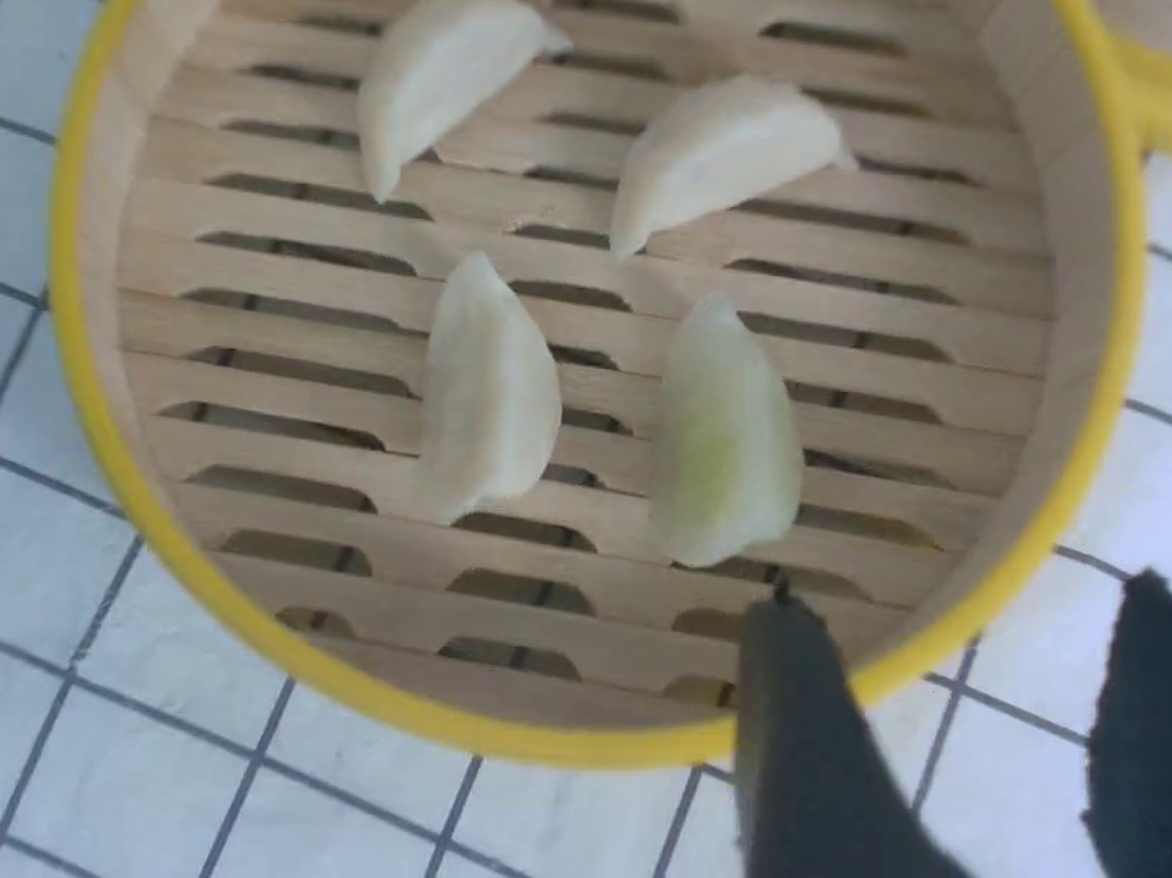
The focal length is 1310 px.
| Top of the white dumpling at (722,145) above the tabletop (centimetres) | 4.4 |
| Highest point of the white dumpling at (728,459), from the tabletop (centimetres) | 4.6 |
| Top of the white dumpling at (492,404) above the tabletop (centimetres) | 5.0 |
